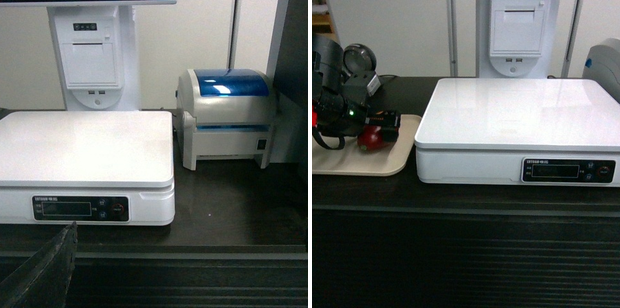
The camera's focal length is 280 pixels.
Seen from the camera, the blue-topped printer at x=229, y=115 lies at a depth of 50 cm.
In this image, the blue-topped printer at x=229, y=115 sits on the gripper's right.
